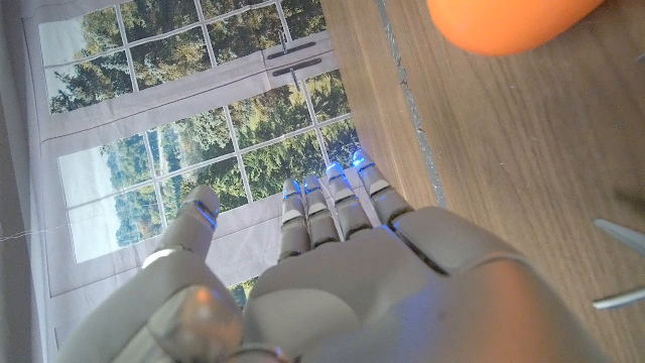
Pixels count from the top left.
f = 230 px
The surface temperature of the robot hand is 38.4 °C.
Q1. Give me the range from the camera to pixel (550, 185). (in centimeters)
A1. Maybe 15cm.

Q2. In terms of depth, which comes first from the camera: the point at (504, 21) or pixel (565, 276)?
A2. It looks like the point at (504, 21) is nearer.

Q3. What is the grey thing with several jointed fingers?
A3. A robot hand

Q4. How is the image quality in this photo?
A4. The photo is somewhat hazy and soft, with a washed-out look.

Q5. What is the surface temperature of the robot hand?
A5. The robot hand's surface temperature is 38.4 °C.

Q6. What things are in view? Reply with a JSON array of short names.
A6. ["robot hand", "smooth orange object", "printed fabric with a window scene", "wooden surface", "grey metallic prongs"]

